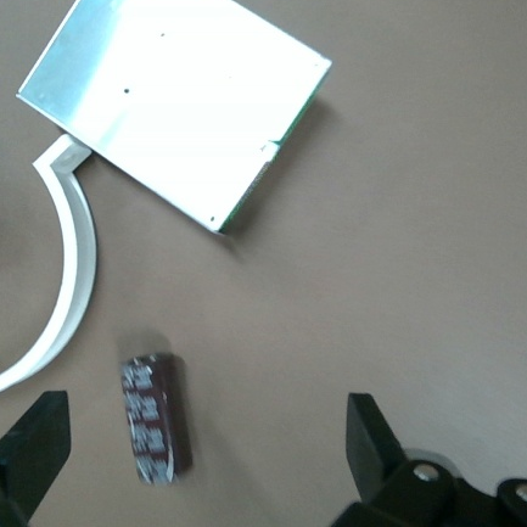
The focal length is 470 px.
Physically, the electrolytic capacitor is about 0.066m in length.
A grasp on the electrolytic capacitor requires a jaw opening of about 0.031m.
